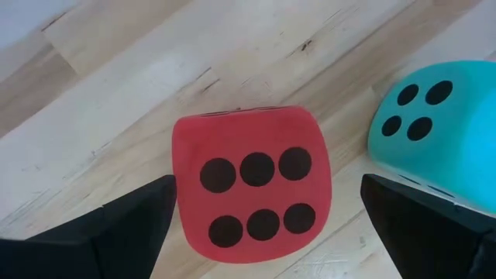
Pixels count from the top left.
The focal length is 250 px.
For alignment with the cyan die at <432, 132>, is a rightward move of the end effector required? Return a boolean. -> true
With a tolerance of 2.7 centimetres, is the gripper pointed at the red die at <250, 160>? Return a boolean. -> true
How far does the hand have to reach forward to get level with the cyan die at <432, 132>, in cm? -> It's 4.8 centimetres.
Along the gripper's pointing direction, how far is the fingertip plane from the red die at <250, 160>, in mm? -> Approx. 10 millimetres.
